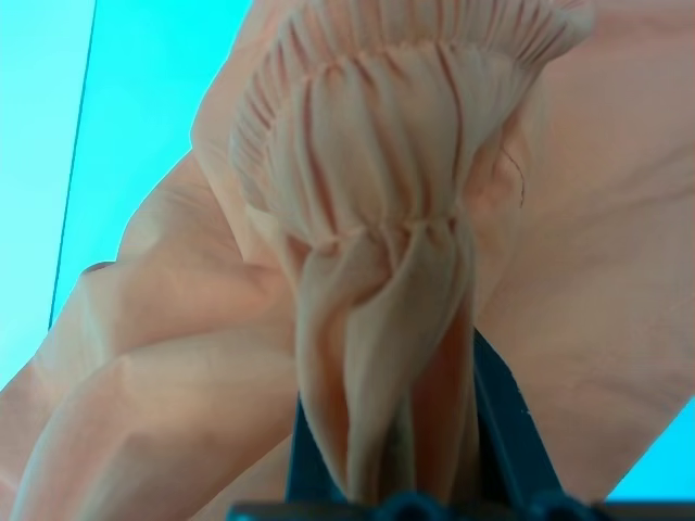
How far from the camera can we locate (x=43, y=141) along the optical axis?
0.265m

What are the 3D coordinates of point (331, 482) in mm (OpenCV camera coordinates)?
(-2, 33, 63)

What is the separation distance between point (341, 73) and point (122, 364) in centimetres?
8.6

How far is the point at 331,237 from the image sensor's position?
0.068 m

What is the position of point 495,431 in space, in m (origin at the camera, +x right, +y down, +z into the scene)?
(0.023, 0.026, 0.065)

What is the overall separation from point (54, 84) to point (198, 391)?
11.00 inches

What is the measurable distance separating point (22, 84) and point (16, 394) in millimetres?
244

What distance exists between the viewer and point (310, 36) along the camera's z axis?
0.213 feet

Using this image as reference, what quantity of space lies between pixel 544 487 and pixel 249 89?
7.6 centimetres

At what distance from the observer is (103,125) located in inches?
10.07

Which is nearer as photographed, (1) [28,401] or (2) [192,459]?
(2) [192,459]

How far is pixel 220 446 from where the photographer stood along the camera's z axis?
0.308 ft

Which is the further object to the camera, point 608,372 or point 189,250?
point 189,250

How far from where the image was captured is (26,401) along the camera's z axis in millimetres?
138

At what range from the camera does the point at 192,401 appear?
0.097 m

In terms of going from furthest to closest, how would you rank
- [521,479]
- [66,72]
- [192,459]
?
1. [66,72]
2. [192,459]
3. [521,479]

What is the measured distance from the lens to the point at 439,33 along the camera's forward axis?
0.065m

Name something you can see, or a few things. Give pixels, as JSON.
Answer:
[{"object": "gathered waistband", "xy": [369, 163]}]
